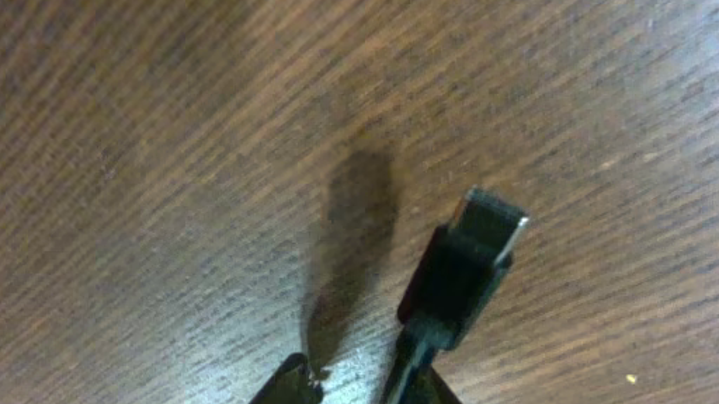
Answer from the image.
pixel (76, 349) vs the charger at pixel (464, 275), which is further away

pixel (76, 349)

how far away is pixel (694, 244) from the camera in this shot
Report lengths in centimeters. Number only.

7.5

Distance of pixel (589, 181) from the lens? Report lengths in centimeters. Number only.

7.4

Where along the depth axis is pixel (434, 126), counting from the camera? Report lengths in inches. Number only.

3.0

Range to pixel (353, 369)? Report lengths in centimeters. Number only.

10.0

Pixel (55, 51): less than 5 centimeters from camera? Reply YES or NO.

NO

